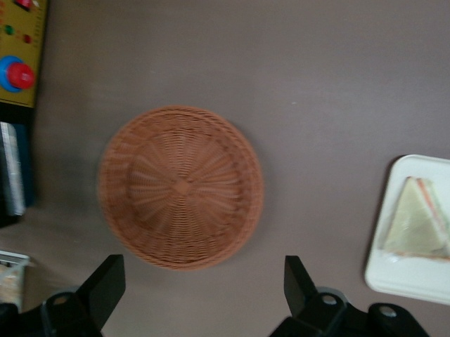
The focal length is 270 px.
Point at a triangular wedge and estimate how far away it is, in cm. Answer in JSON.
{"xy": [416, 220], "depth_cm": 50.1}
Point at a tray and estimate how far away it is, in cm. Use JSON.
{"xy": [401, 277], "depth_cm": 51.6}
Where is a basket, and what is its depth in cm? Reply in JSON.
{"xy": [182, 187], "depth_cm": 51.6}
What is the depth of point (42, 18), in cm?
48.9
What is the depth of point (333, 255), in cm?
52.5
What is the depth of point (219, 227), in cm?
51.7
